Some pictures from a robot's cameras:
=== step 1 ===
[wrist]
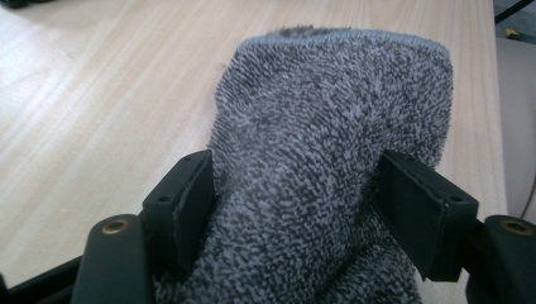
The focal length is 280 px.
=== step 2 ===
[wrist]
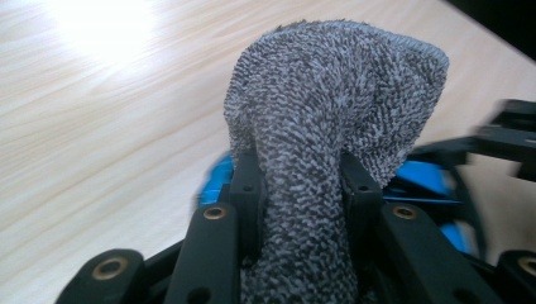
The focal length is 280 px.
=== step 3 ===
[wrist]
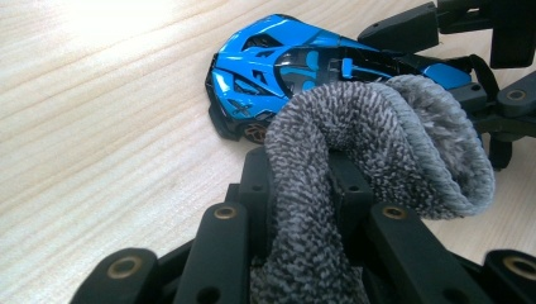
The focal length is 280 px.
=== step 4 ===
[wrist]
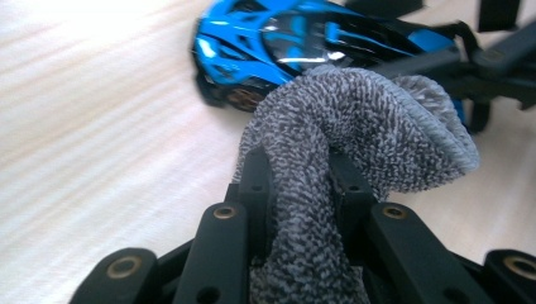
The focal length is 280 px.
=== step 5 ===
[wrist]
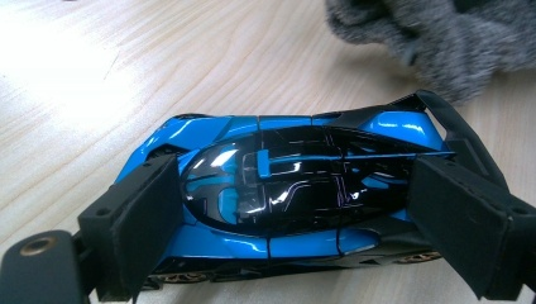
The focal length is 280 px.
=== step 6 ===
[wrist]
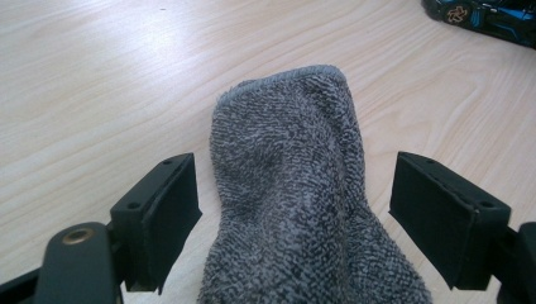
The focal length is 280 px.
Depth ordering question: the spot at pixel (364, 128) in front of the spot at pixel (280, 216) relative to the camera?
no
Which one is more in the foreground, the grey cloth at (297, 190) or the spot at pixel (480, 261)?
the spot at pixel (480, 261)
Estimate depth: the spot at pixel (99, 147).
16.3 cm
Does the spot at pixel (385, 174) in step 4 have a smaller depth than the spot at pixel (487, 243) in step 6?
no
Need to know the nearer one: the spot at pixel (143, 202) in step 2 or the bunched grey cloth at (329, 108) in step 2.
the bunched grey cloth at (329, 108) in step 2
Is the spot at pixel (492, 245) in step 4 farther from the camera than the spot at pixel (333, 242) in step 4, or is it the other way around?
the spot at pixel (492, 245) in step 4
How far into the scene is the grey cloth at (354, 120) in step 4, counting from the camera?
8.9 cm
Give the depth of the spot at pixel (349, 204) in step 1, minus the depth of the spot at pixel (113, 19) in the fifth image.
-12.7 cm
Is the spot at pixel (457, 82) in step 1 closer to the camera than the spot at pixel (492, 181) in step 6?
yes
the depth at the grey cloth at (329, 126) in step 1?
7.8 cm
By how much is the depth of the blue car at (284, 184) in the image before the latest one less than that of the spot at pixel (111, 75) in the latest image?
9.8 cm
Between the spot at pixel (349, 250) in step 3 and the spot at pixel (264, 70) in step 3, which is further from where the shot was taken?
the spot at pixel (264, 70) in step 3
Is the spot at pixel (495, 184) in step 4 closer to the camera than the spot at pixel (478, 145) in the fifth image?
no
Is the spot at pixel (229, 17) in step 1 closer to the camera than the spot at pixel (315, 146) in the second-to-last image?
no
